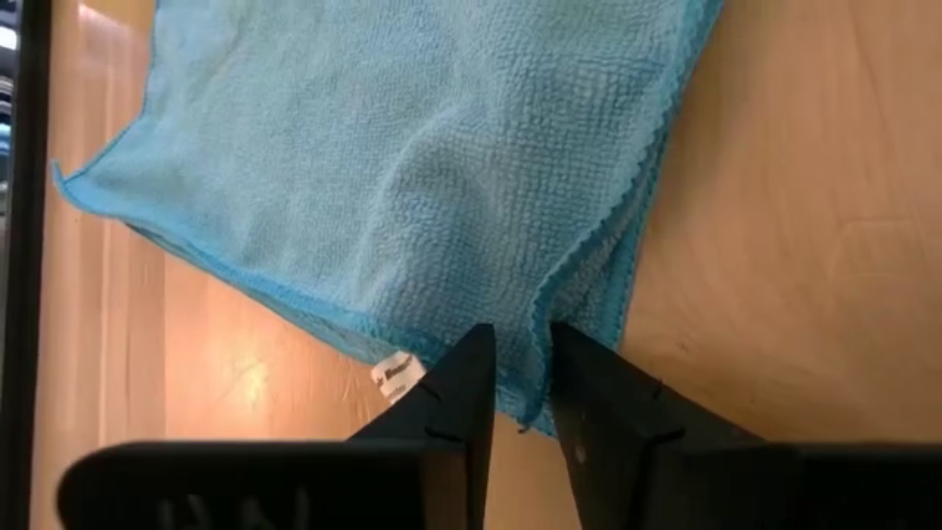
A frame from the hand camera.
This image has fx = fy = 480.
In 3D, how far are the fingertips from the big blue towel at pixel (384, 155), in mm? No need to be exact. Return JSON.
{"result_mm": 75}

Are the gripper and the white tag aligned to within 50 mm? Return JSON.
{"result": true}

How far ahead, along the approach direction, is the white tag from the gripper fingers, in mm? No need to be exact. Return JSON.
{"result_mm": 14}

